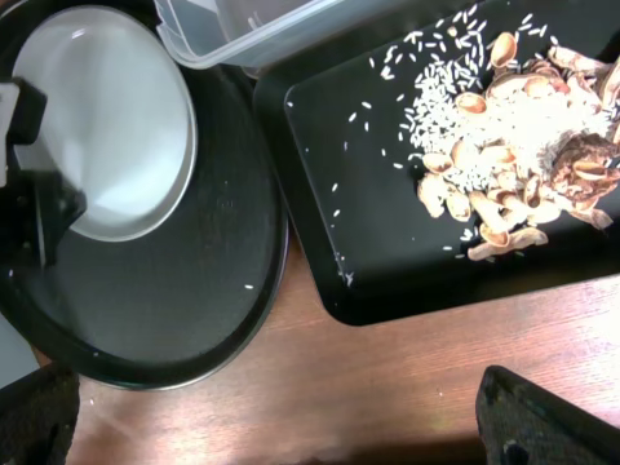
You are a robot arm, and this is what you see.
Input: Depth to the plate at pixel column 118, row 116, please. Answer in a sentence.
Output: The z-distance from the camera to the plate at pixel column 118, row 116 is 34.5 centimeters.
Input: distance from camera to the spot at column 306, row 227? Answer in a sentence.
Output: Seen from the camera, the spot at column 306, row 227 lies at a depth of 31.4 centimeters.
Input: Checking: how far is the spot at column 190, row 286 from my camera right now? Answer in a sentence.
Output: Relative to the camera, the spot at column 190, row 286 sits at a depth of 37.1 centimeters.
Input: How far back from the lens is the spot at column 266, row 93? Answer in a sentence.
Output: The spot at column 266, row 93 has a depth from the camera of 29.5 centimeters.
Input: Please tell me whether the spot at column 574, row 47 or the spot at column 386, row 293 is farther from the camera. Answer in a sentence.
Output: Of the spot at column 574, row 47 and the spot at column 386, row 293, the camera is farther from the spot at column 386, row 293.
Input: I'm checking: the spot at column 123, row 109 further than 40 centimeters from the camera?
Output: no
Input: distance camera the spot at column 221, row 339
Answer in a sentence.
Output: The estimated depth of the spot at column 221, row 339 from the camera is 37.6 centimeters.
